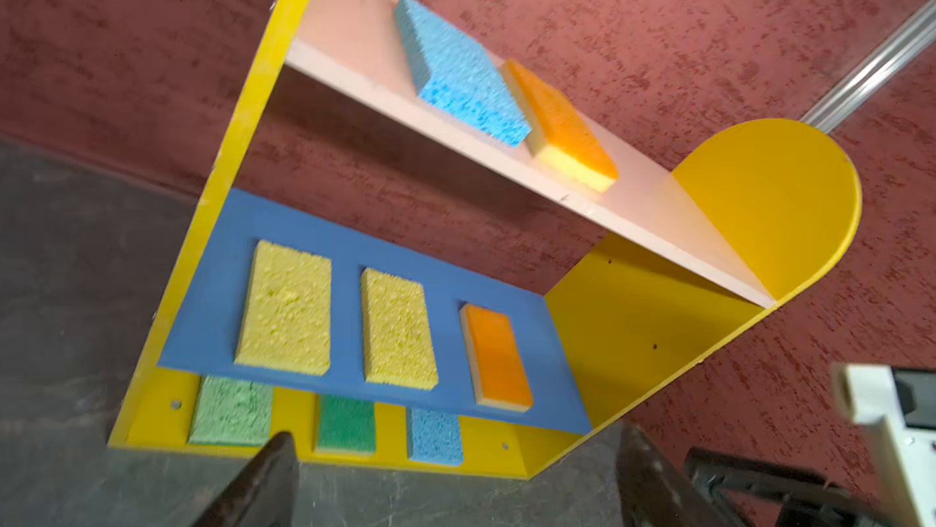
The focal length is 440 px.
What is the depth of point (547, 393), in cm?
56.1
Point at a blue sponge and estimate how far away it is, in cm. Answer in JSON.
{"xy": [459, 82], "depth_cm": 26.2}
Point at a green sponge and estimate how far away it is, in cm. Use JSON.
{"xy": [233, 403], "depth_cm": 44.9}
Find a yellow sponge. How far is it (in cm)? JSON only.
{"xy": [564, 144], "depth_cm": 29.9}
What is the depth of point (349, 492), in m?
0.487
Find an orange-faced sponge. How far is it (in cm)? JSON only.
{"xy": [498, 376], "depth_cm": 50.1}
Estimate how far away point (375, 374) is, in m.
0.418
